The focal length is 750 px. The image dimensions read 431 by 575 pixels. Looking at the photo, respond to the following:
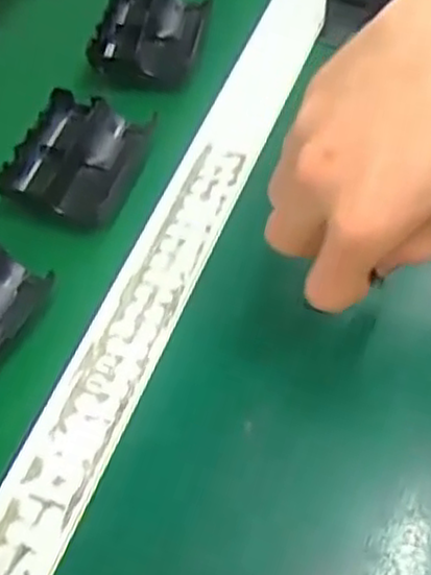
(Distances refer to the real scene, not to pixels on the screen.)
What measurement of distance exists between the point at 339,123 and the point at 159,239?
166 mm

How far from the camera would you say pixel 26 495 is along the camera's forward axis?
0.329 metres

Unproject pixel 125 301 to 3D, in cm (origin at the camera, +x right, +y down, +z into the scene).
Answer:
(-4.6, 0.8, 38.6)

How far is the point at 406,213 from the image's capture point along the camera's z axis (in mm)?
258

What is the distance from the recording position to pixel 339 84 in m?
0.266

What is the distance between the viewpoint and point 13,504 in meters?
0.328

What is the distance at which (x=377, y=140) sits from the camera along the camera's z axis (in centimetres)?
25.2

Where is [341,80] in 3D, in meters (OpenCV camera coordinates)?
(0.045, -0.072, 0.266)

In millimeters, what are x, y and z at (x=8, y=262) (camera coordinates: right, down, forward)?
(-106, -12, 389)

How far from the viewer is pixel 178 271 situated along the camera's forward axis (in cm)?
39.1

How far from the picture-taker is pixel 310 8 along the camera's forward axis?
0.503 metres

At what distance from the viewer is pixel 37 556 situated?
312mm

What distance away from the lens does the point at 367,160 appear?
0.254 m
